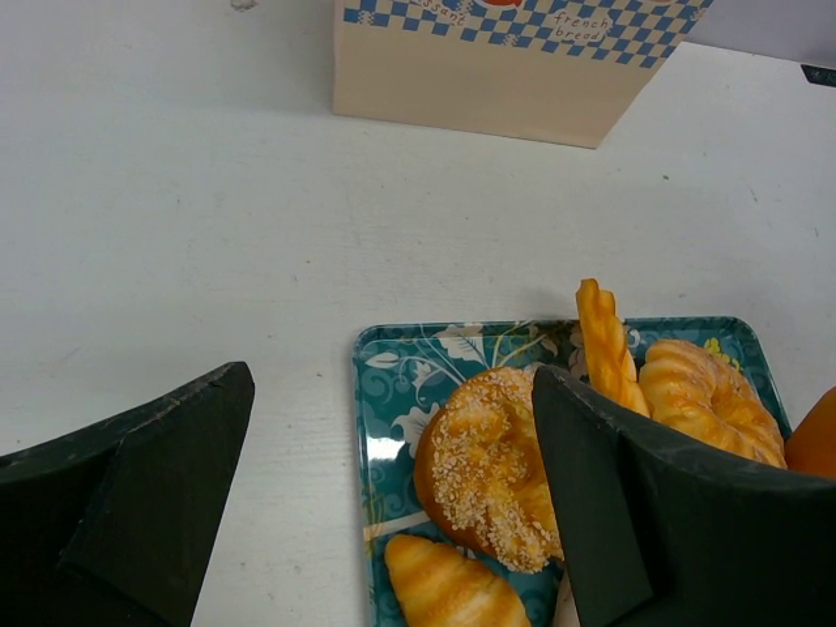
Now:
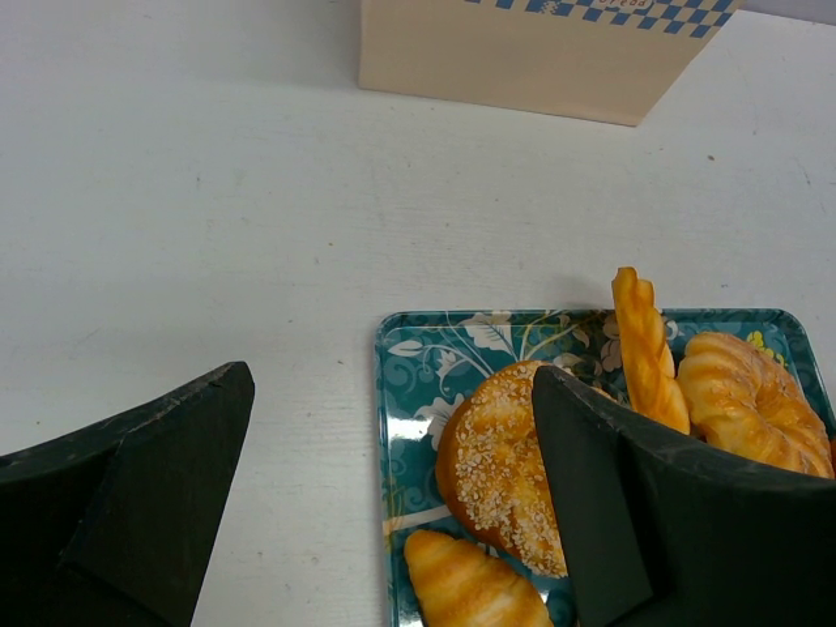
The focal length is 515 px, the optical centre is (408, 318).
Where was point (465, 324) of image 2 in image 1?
[439, 336]
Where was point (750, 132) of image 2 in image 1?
[700, 153]
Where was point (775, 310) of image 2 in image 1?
[729, 318]
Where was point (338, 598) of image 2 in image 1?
[321, 606]
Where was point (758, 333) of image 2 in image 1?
[714, 340]
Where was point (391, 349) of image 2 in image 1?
[368, 361]
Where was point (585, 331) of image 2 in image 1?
[553, 340]
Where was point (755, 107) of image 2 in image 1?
[704, 131]
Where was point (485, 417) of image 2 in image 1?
[459, 421]
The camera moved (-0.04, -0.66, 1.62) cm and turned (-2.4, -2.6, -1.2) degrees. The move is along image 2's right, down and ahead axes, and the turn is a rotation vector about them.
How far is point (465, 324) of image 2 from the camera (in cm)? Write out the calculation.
Match in image 1: (439, 336)
Lens distortion: small
Without the rotation = (439, 336) rotated by (2.4, 2.6, 1.2) degrees = (462, 315)
Parallax in y = 315 - 324 = -9 px, too small to triangulate
Depth by eye ≈ 39.6 cm
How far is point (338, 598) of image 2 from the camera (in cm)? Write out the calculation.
Match in image 1: (321, 606)
Lens distortion: small
Without the rotation = (321, 606) rotated by (2.4, 2.6, 1.2) degrees = (341, 575)
Parallax in y = 575 - 598 = -23 px
Pixels from centre = 575 - 318 = 257 px
Depth = (focal length * move down - pixels from centre * move ahead) / parallax = (515 * (-0.66) - 257 * 1.62) / (-23) = (-339.9 - 416.34) / (-23) = -756.24 / (-23) = 32.9 cm
